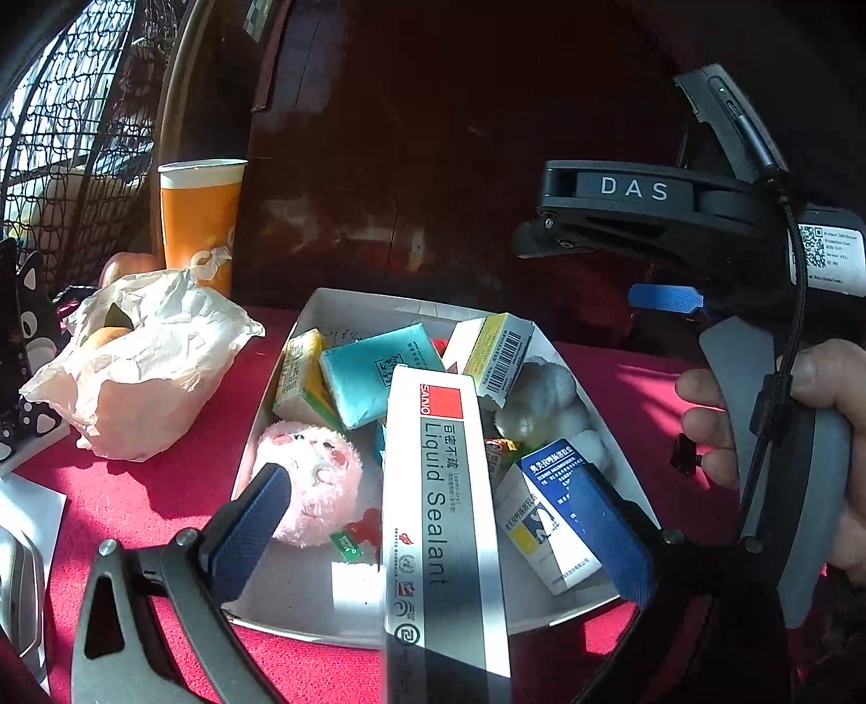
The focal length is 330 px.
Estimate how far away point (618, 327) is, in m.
0.454
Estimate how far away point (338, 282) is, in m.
0.352
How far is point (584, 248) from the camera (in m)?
0.118
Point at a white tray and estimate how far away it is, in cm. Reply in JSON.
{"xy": [352, 609], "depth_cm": 13.6}
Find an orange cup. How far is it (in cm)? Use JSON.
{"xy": [200, 222], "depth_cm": 20.9}
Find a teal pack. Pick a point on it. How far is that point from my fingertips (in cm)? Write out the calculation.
Where the fingertips would meet: pixel (429, 453), depth ≈ 13.1 cm
Teal pack: pixel (379, 373), depth ≈ 20.3 cm
Forward = object depth − fingertip depth = 20.3 − 13.1 = 7.2 cm
Right of the fingertips ≈ -3.1 cm
Down from the fingertips ≈ -3.0 cm
Distance = √(forward² + right² + down²) = √(7.2² + (-3.1)² + (-3.0)²) = 8.4 cm
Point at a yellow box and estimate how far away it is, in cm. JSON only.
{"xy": [493, 346], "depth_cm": 19.5}
